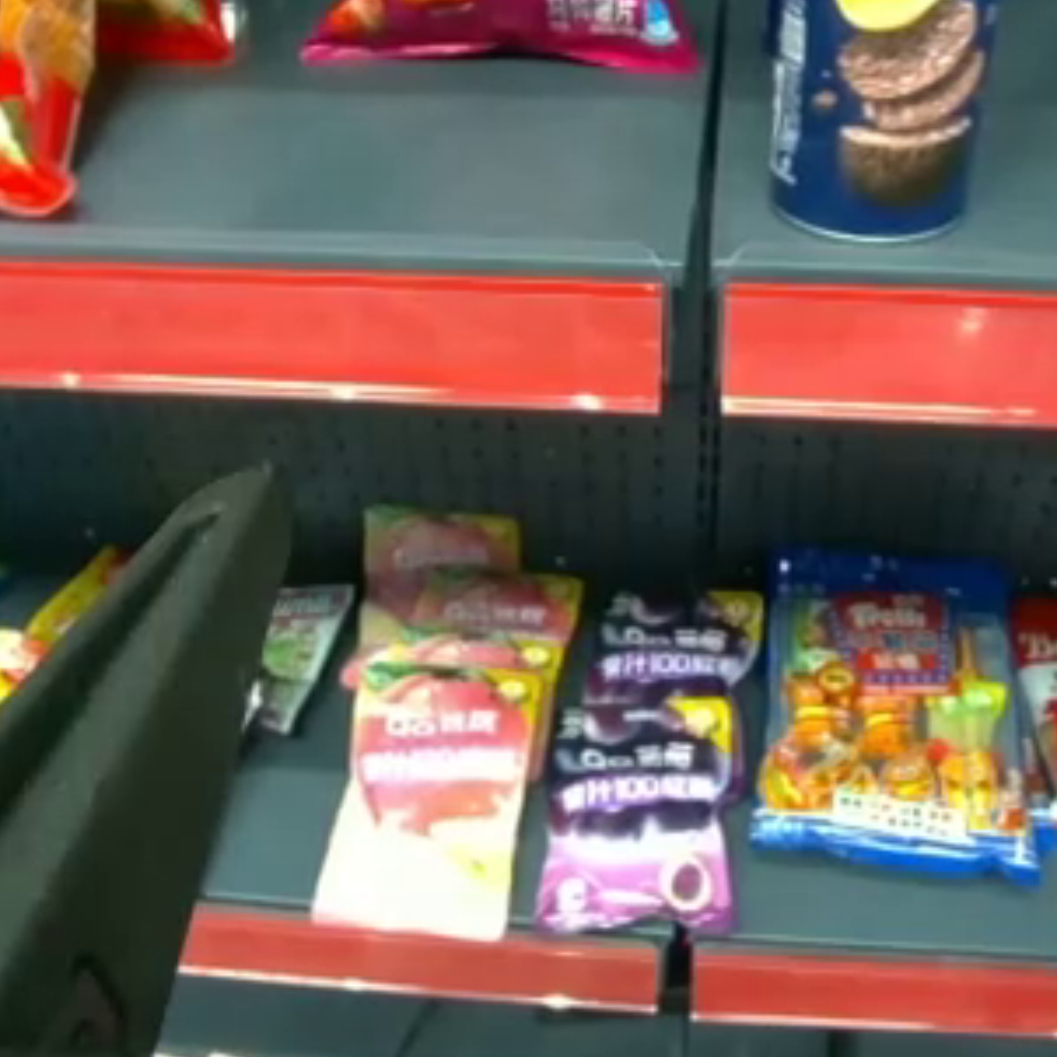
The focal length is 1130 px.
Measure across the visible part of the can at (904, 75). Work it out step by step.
True span ≈ 6.5 cm
Edges: (774, 69), (984, 79)
Span in the image = √((984 − 774)² + (79 − 69)²) = 210 px
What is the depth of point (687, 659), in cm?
74.9
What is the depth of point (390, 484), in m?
0.796
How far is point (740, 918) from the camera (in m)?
0.636
